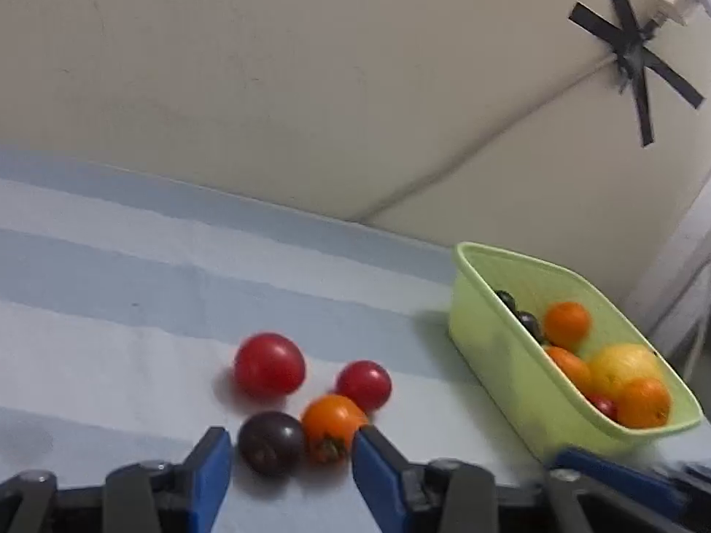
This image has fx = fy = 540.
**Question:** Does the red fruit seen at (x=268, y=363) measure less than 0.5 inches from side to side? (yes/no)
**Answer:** No.

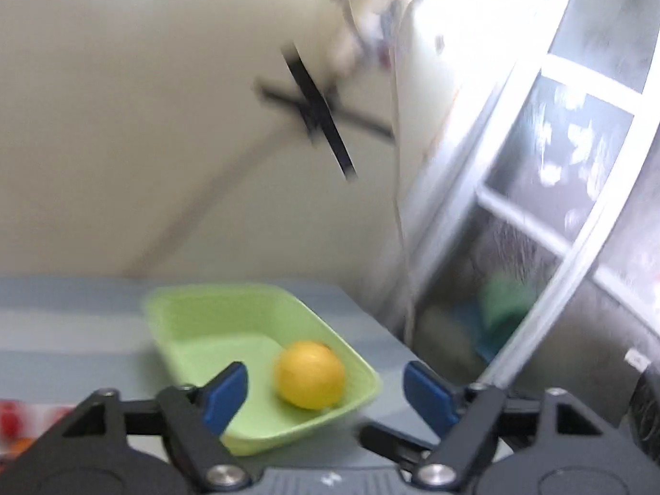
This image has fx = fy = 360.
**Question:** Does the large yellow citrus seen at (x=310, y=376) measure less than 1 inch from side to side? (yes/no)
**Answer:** No.

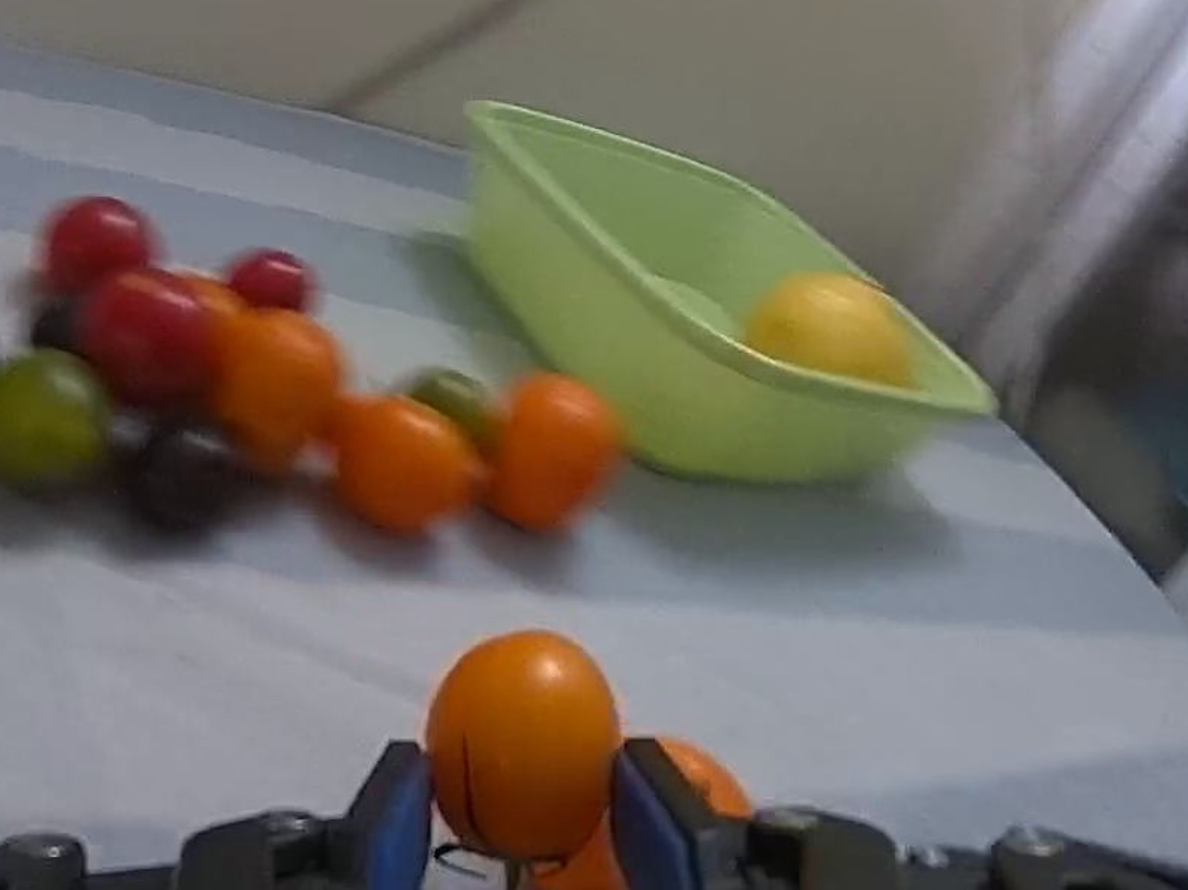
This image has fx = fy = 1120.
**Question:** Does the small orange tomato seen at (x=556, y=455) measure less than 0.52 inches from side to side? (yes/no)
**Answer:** No.

